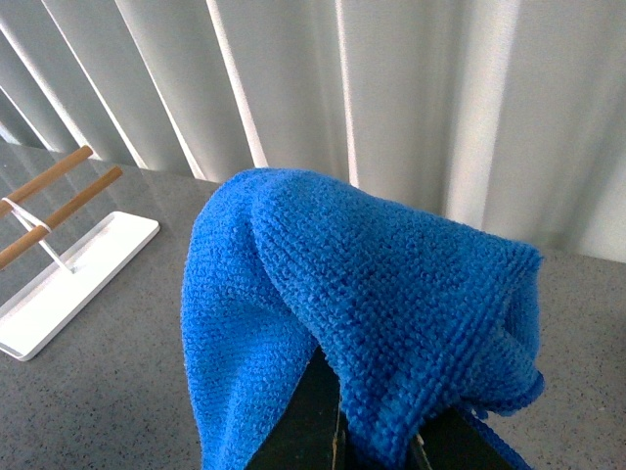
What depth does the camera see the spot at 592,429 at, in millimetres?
320
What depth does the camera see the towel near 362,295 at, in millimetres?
71
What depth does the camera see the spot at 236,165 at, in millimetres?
679
